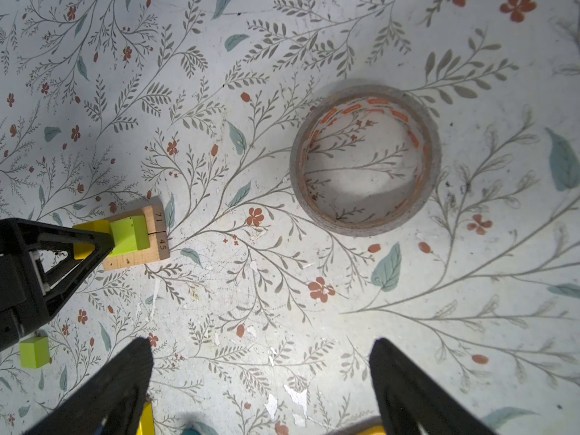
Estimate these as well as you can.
1. Please estimate how far the surface at (429, 91) lies from the surface at (482, 324). Measure in cm. Return JSON.
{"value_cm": 14.6}
2. What is the true 3D distance from the surface at (8, 338) to the surface at (490, 318)? Measure in cm. Return JSON.
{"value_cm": 28.2}
3. Estimate, in the real 3D scene, the distance from the surface at (368, 211) to the surface at (500, 215). Measure in cm. Return JSON.
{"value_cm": 7.6}
4. Range to the surface at (8, 338)? Measure in cm. Return JSON.
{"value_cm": 11.6}
5. Would the surface at (188, 372) be farther from the viewpoint than the surface at (500, 215)? Return JSON.
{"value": true}
6. what is distance of the surface at (429, 91) to the camera
Measure in cm. Return JSON.
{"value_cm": 17.4}
7. what depth is the surface at (490, 318) at
Measure in cm. Return JSON.
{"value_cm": 17.1}
8. What's the distance to the surface at (368, 211) from the camera position? Measure in cm. Return JSON.
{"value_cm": 18.5}
